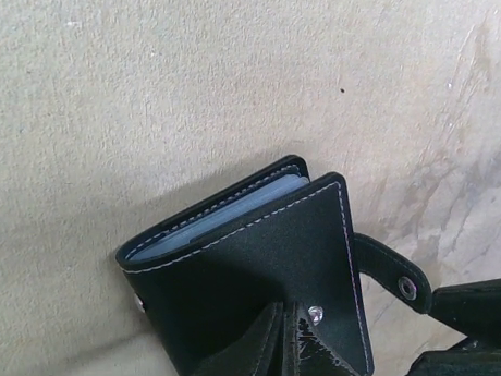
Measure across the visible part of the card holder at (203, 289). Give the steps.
Actual span ≈ 7.8 cm
Edges: (137, 295), (355, 263)
Span in pixels = √((355 − 137)² + (295 − 263)²) = 220 px
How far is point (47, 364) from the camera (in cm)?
12.7
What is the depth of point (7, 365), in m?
0.120
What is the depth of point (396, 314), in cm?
24.1
